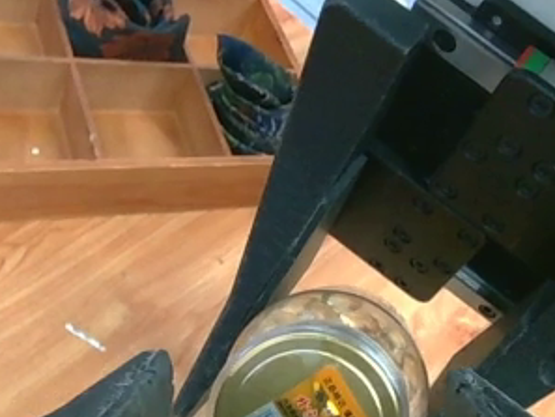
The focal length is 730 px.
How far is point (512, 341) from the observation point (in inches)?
6.57

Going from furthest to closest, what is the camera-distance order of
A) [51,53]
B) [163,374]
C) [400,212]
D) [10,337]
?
[51,53] → [10,337] → [400,212] → [163,374]

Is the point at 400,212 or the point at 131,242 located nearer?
the point at 400,212

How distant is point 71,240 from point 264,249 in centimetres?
30.1

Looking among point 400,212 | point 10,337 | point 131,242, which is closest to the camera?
point 400,212

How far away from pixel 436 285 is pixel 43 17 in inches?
15.90

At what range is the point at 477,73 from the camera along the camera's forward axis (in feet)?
0.54

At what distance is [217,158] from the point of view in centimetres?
47.6

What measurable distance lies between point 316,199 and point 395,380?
0.166 feet

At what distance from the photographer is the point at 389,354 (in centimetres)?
15.0

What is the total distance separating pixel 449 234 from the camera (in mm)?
199

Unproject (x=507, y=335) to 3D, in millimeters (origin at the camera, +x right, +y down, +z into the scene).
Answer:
(55, 30, 169)

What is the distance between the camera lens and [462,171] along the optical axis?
178 mm

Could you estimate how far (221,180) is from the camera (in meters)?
0.49

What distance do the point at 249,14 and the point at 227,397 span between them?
0.50 metres

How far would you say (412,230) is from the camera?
20.8 centimetres

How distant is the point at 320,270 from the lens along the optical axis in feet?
1.69

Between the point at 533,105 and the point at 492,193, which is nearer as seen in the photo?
the point at 533,105

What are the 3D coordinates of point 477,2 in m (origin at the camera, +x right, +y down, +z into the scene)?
(0.044, -0.045, 0.165)

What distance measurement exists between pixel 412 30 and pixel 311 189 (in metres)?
0.04

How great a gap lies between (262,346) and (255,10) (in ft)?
1.63

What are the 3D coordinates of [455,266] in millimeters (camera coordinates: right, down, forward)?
(51, 17, 207)

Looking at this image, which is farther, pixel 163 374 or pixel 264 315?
pixel 264 315
